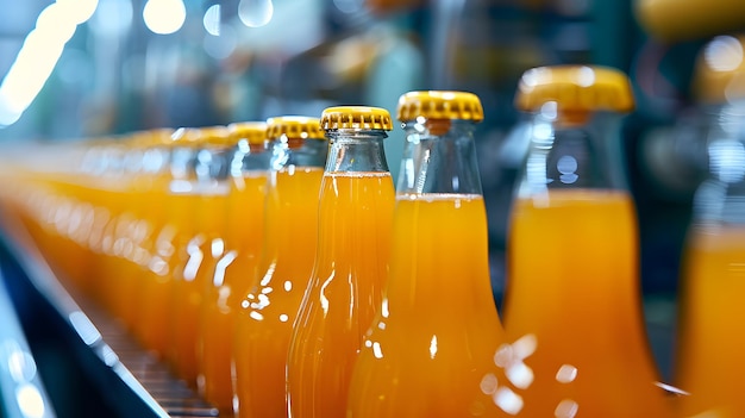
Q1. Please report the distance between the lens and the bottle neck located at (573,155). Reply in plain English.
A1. 14.1 inches or so.

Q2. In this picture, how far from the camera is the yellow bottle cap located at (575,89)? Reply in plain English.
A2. Approximately 13.7 inches.

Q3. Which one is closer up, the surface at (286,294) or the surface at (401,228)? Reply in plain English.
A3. The surface at (401,228) sits closer.

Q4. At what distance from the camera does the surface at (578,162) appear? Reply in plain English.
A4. Close to 14.1 inches.

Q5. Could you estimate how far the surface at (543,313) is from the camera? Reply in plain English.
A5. Somewhere near 14.0 inches.

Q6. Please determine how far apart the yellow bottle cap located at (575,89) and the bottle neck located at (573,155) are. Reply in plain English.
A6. ~0.8 inches

